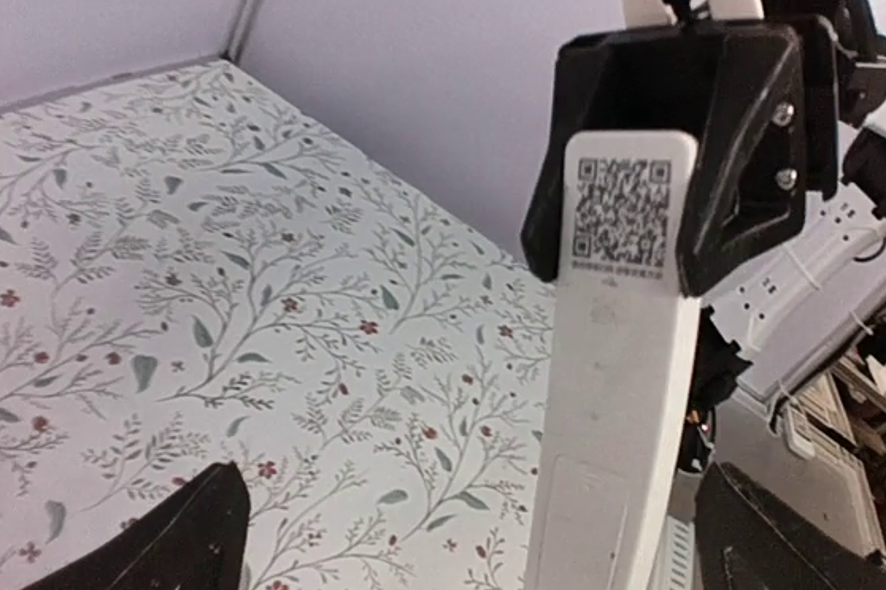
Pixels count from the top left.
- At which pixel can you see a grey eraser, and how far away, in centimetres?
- I'd need a view that shows the grey eraser, and this one doesn't.
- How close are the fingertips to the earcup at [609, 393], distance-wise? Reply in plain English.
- This photo doesn't show any earcup.
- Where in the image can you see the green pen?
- There isn't a green pen in this view.
